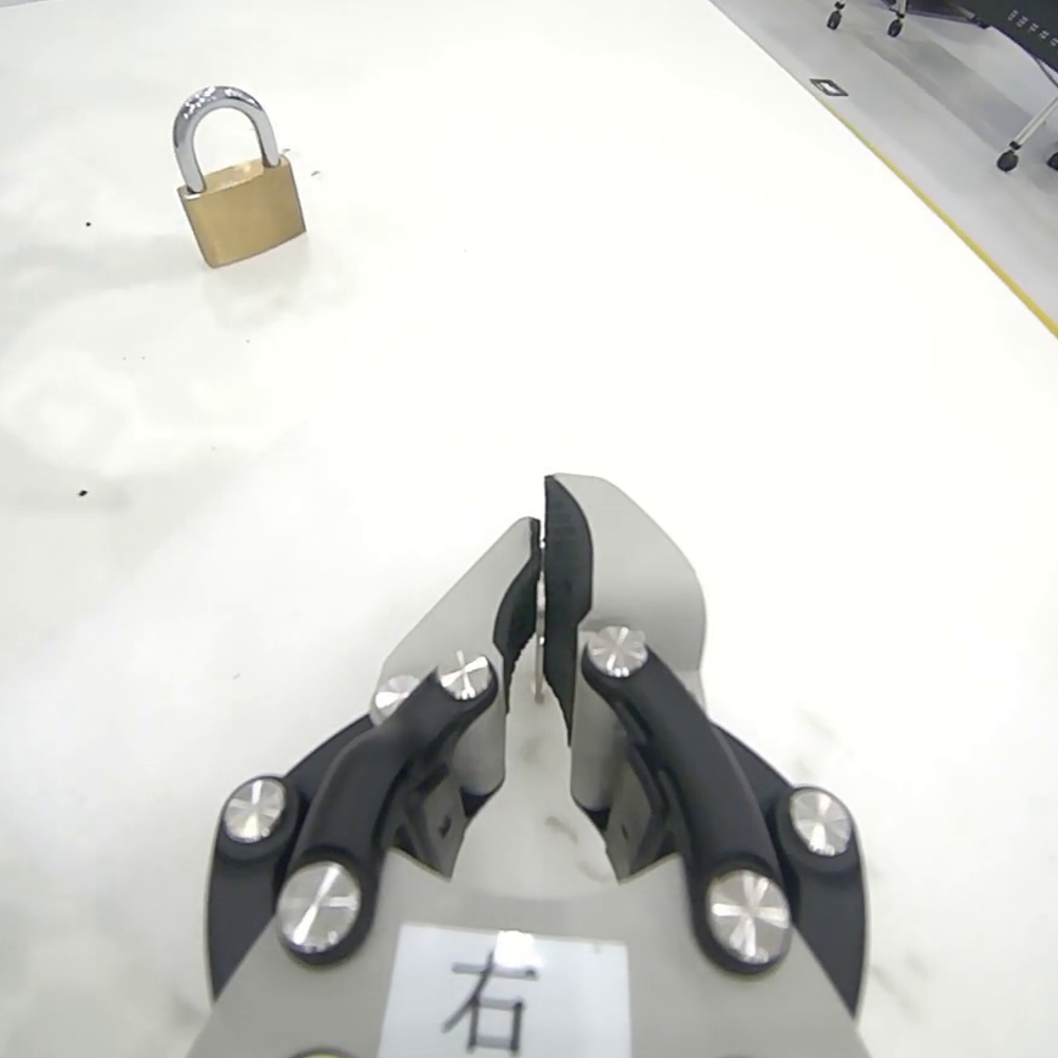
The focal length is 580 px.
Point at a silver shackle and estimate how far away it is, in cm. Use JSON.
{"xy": [220, 101], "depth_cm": 21.7}
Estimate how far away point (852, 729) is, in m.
0.17
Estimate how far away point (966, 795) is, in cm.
16.3
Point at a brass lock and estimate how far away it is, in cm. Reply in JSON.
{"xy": [242, 211], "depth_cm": 23.4}
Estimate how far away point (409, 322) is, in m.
0.24
